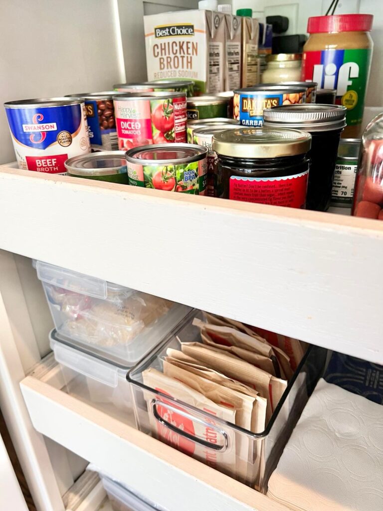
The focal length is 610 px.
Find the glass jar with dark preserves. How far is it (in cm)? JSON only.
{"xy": [320, 144], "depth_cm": 58.2}
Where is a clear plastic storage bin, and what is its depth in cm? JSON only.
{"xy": [219, 431], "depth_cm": 59.5}
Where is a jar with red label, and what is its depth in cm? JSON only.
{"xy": [262, 165], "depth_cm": 51.0}
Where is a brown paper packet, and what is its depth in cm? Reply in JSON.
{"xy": [221, 400], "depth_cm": 59.8}
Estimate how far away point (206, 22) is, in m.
0.72
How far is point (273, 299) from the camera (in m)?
0.46
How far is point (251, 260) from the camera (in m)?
0.46
